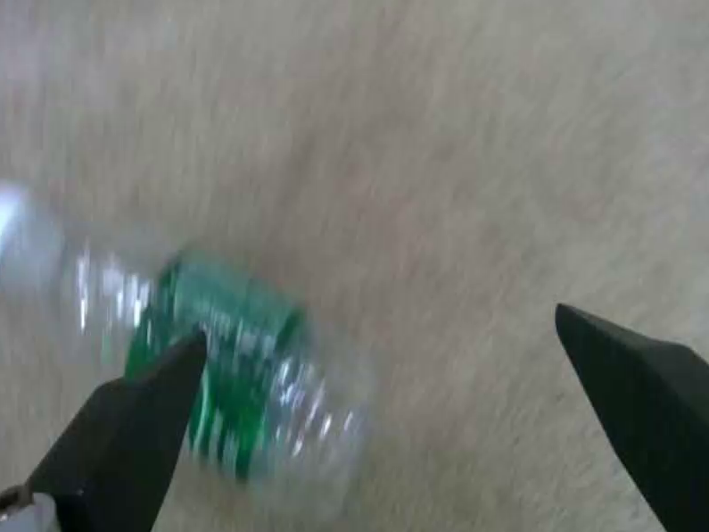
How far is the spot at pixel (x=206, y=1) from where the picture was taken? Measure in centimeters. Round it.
26 centimeters

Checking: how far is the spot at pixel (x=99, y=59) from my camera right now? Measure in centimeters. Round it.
24 centimeters

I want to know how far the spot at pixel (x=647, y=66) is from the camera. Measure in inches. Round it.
11 inches

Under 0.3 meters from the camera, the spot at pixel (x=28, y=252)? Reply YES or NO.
YES

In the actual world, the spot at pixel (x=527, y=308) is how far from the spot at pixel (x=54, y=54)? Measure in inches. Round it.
11 inches

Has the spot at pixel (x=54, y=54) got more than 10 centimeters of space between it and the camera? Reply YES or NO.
YES

